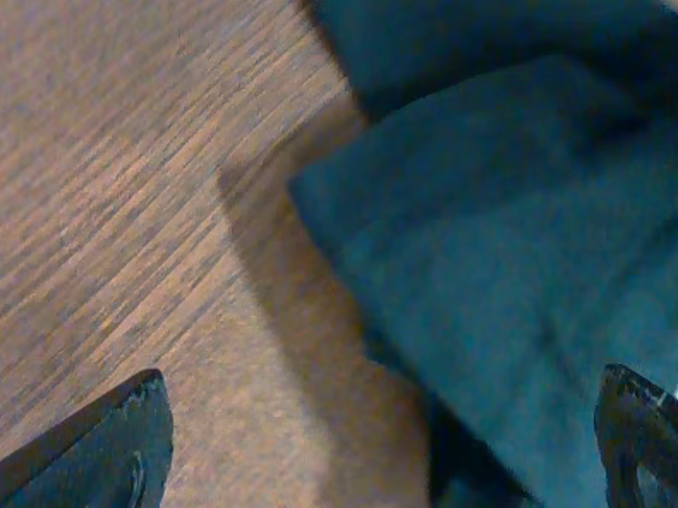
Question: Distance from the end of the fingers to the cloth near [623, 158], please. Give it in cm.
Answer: 14.0

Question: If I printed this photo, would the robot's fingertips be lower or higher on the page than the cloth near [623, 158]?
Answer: lower

